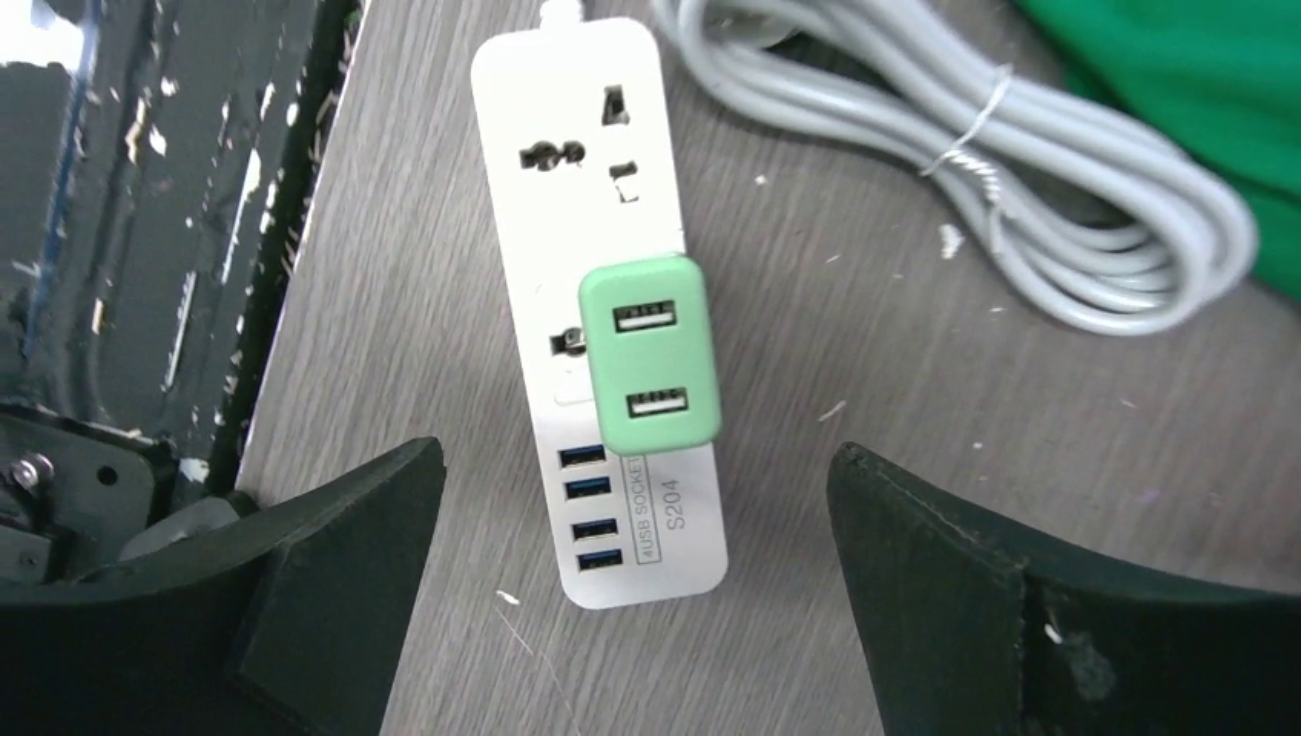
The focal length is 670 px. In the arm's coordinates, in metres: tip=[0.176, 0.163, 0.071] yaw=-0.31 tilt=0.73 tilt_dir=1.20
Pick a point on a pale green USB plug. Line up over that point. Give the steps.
Pale green USB plug: at (643, 305)
Spot straight below the gripper: (628, 456)
Offset right in the picture ≈ 0.002 m
Offset up in the picture ≈ 0.033 m
Picture right, in the arm's axes = (cos(yaw), sin(yaw)) = (cos(-0.31), sin(-0.31)) = (0.952, -0.305)
Picture up, in the arm's axes = (-sin(yaw), cos(yaw)) = (0.305, 0.952)
Move = offset right × picture right + offset up × picture up = 0.002 × (0.952, -0.305) + 0.033 × (0.305, 0.952) = (0.012, 0.031) m
Target = tip + move = (0.176, 0.163) + (0.012, 0.031) = (0.188, 0.194) m
Distance to move = √(0.012² + 0.031²) = 0.033 m
Lined up before the move (within 0.02 m)? 0.033 ≥ 0.02, so no
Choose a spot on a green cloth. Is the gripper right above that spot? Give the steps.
Green cloth: at (1189, 62)
Spot straight below the gripper: (628, 456)
Offset right in the picture ≈ 0.141 m
Offset up in the picture ≈ 0.094 m
Picture right, in the arm's axes = (cos(yaw), sin(yaw)) = (cos(-0.31), sin(-0.31)) = (0.952, -0.305)
Picture up, in the arm's axes = (-sin(yaw), cos(yaw)) = (0.305, 0.952)
Move = offset right × picture right + offset up × picture up = 0.141 × (0.952, -0.305) + 0.094 × (0.305, 0.952) = (0.163, 0.046) m
Target = tip + move = (0.176, 0.163) + (0.163, 0.046) = (0.339, 0.209) m
Distance to move = √(0.163² + 0.046²) = 0.169 m
Lined up (within 0.02 m)? 0.169 ≥ 0.02, so no
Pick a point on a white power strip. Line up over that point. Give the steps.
White power strip: at (566, 80)
Spot straight below the gripper: (628, 456)
Offset right in the picture ≈ -0.014 m
Offset up in the picture ≈ 0.089 m
Picture right, in the arm's axes = (cos(yaw), sin(yaw)) = (cos(-0.31), sin(-0.31)) = (0.952, -0.305)
Picture up, in the arm's axes = (-sin(yaw), cos(yaw)) = (0.305, 0.952)
Move = offset right × picture right + offset up × picture up = -0.014 × (0.952, -0.305) + 0.089 × (0.305, 0.952) = (0.014, 0.089) m
Target = tip + move = (0.176, 0.163) + (0.014, 0.089) = (0.190, 0.252) m
Distance to move = √(0.014² + 0.089²) = 0.090 m
Lined up before the move (within 0.02 m)? 0.090 ≥ 0.02, so no
